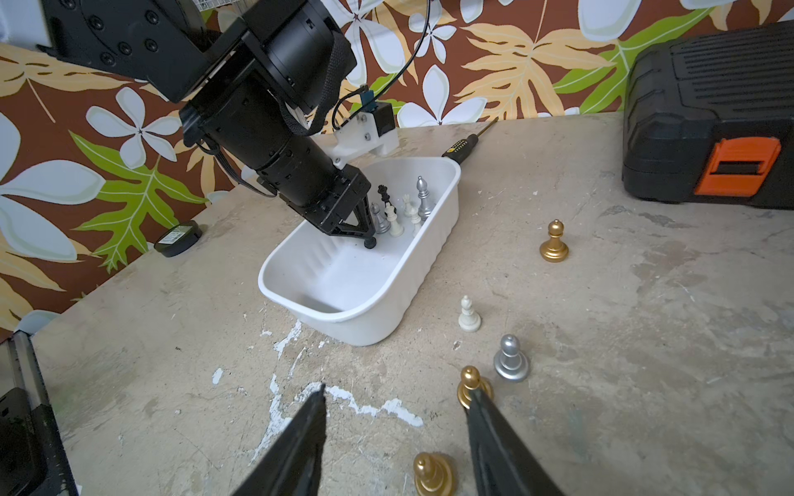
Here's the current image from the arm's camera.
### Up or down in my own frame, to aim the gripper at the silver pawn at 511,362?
down

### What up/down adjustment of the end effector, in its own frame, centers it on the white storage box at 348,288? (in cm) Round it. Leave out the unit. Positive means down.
10

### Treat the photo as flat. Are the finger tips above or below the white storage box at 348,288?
Below

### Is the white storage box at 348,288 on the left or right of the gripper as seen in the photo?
left

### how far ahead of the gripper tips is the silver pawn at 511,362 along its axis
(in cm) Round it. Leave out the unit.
9

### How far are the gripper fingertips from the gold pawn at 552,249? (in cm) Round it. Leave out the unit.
24

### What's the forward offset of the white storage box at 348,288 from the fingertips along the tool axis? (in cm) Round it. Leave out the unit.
21

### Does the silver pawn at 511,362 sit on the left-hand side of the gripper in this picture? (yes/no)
No

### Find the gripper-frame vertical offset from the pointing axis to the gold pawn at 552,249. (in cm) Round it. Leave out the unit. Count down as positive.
4

